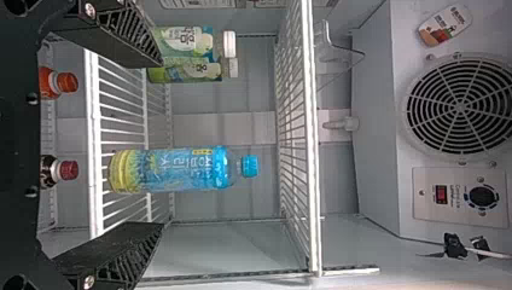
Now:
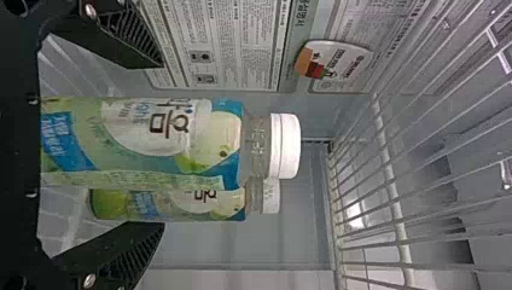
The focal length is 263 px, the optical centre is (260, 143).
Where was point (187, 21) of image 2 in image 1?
out of view
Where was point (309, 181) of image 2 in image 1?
[265, 62]
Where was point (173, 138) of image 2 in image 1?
[189, 44]
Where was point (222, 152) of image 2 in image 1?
[206, 48]
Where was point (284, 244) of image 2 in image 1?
[249, 99]
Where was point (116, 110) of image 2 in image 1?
[167, 34]
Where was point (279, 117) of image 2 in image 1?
[227, 34]
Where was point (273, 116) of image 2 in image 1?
[224, 33]
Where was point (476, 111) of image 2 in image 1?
[358, 15]
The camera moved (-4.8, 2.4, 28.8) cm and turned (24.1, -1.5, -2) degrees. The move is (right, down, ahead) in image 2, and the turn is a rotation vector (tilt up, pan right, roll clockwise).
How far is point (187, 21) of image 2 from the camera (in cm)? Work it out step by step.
Same point in image 1: out of view, so can't triangulate
Estimated depth ≈ 21.7 cm
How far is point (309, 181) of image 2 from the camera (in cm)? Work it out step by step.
Same point in image 1: (265, 62)
Lens distortion: small
Corrected for the turn = (265, 62) rotated by (-24.1, 1.5, 2) degrees = (272, 176)
Parallax in x = 272 − 309 = -37 px
Pixels from centre = 272 − 260 = 12 px
Depth = (focal length × move right − pixels from centre × move ahead) ÷ parallax = (263 × (-4.8) − 12 × 28.8) ÷ (-37) = (-1262.4 − 345.6) ÷ (-37) = -1608 ÷ (-37) = 43.5 cm
